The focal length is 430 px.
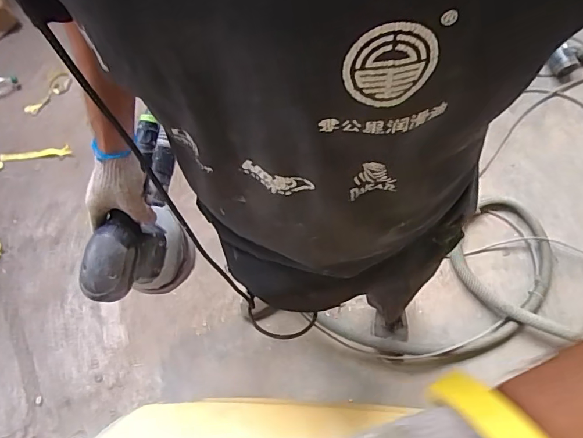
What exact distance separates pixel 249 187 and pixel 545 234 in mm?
936

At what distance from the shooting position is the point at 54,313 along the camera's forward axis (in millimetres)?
1121

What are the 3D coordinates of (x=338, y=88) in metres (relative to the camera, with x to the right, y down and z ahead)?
(0.021, -0.061, 0.206)

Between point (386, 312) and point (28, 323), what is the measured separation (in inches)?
37.61

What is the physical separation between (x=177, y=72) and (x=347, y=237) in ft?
0.620

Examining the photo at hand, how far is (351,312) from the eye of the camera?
1095mm

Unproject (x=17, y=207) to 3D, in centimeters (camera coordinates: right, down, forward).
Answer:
(-81.6, -3.5, 121.7)

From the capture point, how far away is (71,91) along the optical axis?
1317 millimetres

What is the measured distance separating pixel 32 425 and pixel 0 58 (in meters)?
1.108

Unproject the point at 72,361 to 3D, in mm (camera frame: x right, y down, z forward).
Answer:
(-580, 375, 1084)

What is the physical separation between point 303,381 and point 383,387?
0.207 metres

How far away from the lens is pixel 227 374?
3.481 feet

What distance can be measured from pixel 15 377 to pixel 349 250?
1113 millimetres

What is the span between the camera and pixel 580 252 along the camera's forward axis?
1.019 m

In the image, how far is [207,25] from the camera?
20.4cm

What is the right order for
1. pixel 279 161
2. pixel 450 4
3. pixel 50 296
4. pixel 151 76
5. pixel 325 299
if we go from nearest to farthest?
pixel 450 4, pixel 151 76, pixel 279 161, pixel 325 299, pixel 50 296

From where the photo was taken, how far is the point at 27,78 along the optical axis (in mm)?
1314

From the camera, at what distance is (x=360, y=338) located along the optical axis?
3.504 ft

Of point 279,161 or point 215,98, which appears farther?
point 279,161

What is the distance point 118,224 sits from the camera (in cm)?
51.0

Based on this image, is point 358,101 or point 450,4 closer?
point 450,4

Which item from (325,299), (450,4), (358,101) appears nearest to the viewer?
(450,4)

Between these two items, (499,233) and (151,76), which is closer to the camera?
(151,76)
